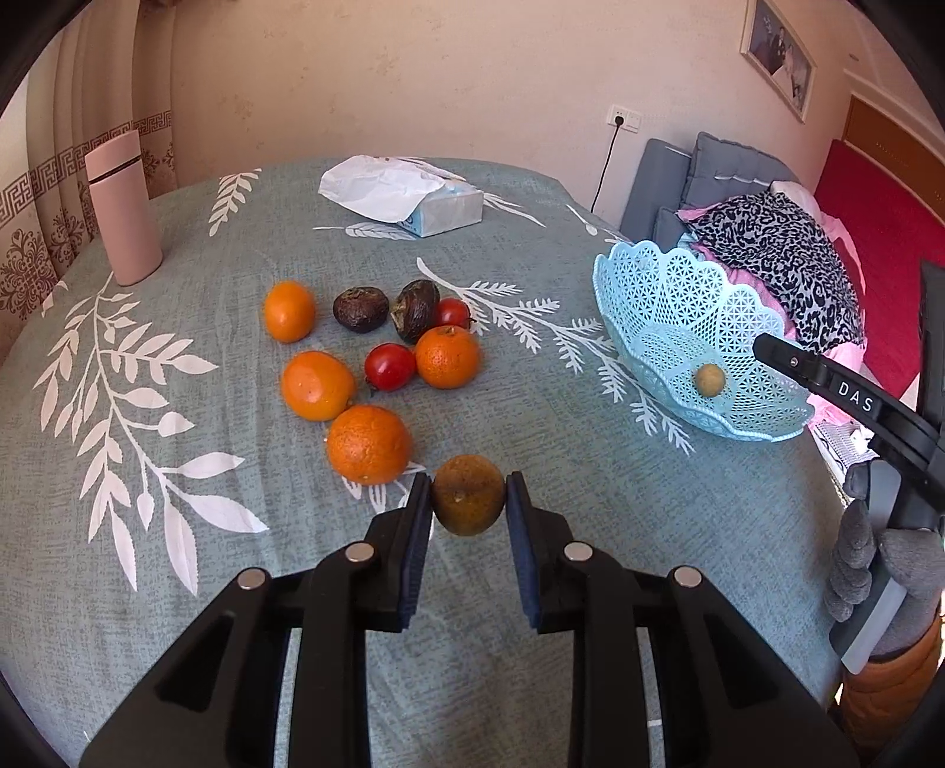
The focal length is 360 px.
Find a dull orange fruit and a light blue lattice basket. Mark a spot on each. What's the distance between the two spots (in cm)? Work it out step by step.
Dull orange fruit: at (369, 441), depth ≈ 15.1 cm
Light blue lattice basket: at (674, 315), depth ≈ 30.8 cm
Offset in the image plane ≈ 26.1 cm
Depth offset = 30.8 - 15.1 = 15.7 cm
Straight-line distance = √(offset in the image plane² + depth offset²) = √(26.1² + 15.7²) = 30.5 cm
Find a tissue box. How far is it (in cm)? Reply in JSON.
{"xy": [454, 206], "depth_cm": 34.6}
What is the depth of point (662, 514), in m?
0.182
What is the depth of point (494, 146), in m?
1.007
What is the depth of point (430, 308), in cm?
22.7
